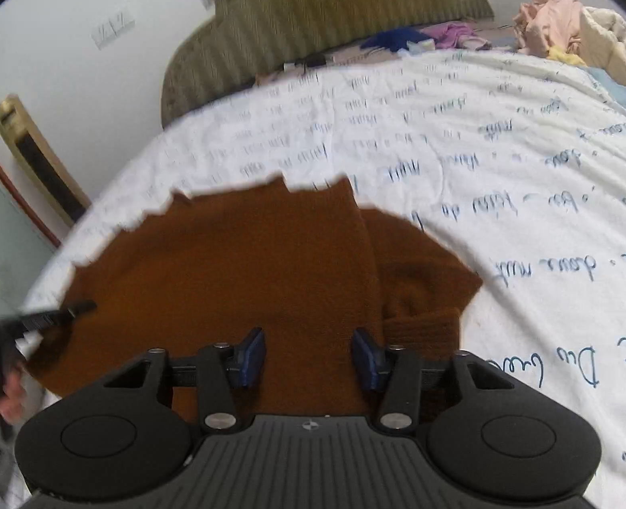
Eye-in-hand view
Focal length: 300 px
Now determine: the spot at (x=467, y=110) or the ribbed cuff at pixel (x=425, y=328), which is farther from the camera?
The spot at (x=467, y=110)
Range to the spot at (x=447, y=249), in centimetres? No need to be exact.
19 cm
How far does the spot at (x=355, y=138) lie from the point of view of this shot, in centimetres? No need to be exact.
33 cm
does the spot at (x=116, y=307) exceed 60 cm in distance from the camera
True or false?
False
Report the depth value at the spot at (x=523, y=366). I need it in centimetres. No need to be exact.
12 cm
